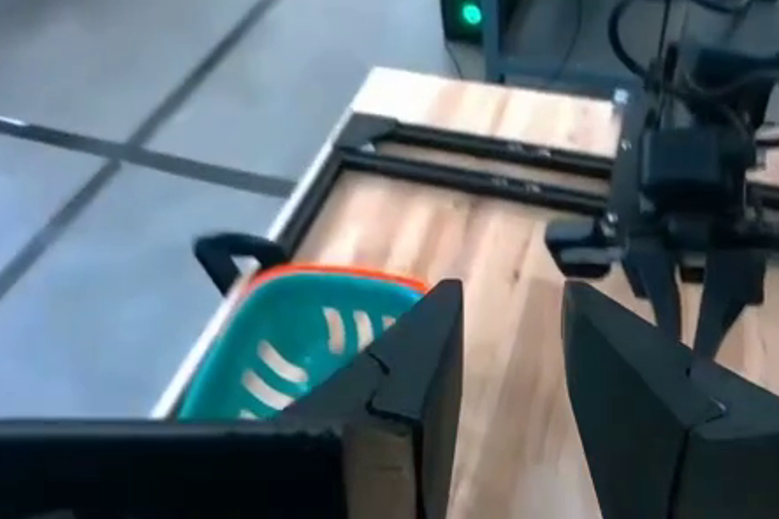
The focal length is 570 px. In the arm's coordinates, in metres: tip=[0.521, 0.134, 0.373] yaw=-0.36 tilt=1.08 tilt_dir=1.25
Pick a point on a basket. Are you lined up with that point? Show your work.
Basket: at (306, 356)
Going straight down, the gripper lands: below the image
Offset right in the image ~ -0.187 m
Offset up in the image ~ 0.184 m
Image right, in the arm's axes = (cos(yaw), sin(yaw)) = (cos(-0.36), sin(-0.36)) = (0.936, -0.352)
Image up, in the arm's axes = (-sin(yaw), cos(yaw)) = (0.352, 0.936)
Move = offset right * image right + offset up * image up = -0.187 * (0.936, -0.352) + 0.184 * (0.352, 0.936) = (-0.110, 0.238) m
New position = tip + move = (0.521, 0.134) + (-0.110, 0.238) = (0.411, 0.372) m
Length of the move = sqrt((-0.110)**2 + 0.238**2) = 0.262 m
Lined up (within 0.02 m)? 0.262 >= 0.02, so no
